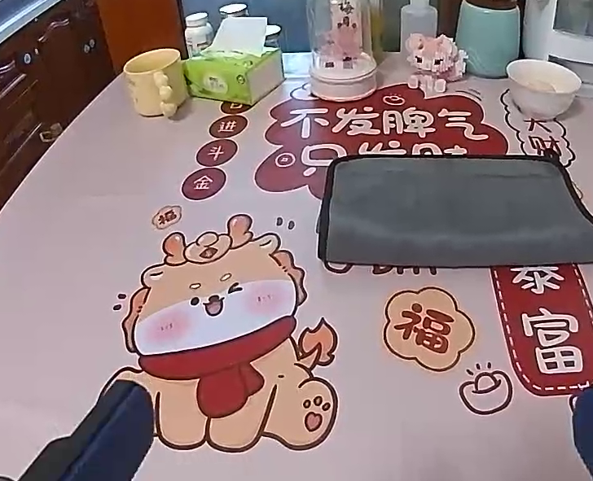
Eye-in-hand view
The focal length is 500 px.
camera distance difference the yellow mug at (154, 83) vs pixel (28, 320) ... 22.9 cm
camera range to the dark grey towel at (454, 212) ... 51.7 cm
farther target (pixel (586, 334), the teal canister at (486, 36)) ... The teal canister at (486, 36)
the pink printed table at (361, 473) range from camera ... 34.5 cm
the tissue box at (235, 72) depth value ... 73.3 cm
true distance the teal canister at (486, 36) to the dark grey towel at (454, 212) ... 39.5 cm
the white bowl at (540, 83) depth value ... 67.4 cm
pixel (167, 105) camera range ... 72.6 cm
